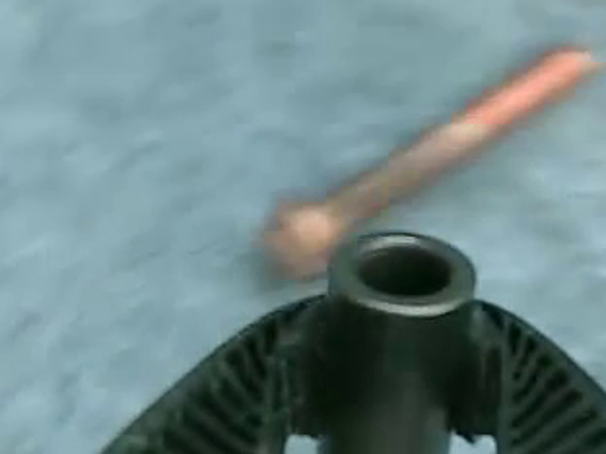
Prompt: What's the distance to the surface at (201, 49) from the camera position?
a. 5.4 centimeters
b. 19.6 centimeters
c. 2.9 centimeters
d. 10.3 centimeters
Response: b

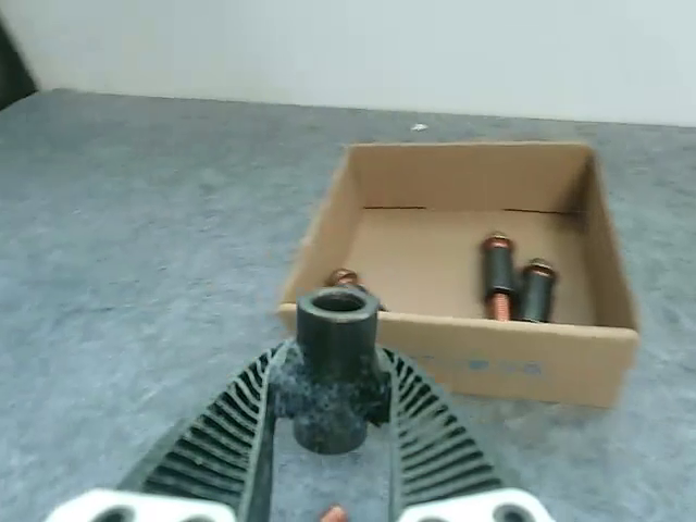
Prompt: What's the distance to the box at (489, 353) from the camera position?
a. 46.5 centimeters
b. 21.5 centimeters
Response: b

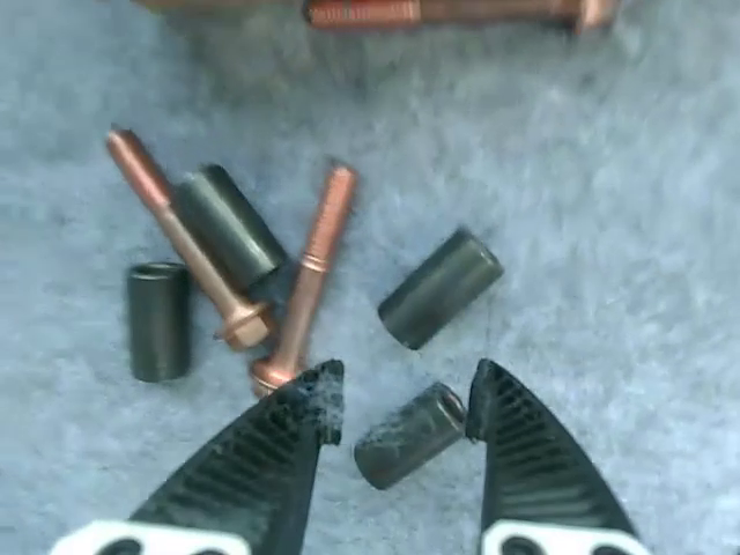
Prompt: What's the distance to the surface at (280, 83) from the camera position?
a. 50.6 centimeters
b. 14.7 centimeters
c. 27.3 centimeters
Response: b

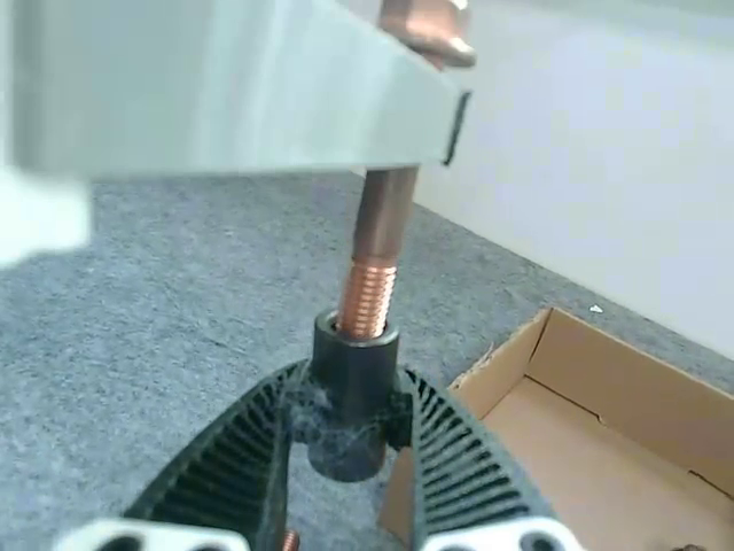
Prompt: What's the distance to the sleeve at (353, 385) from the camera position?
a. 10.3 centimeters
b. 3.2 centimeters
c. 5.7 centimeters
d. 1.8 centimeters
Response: a

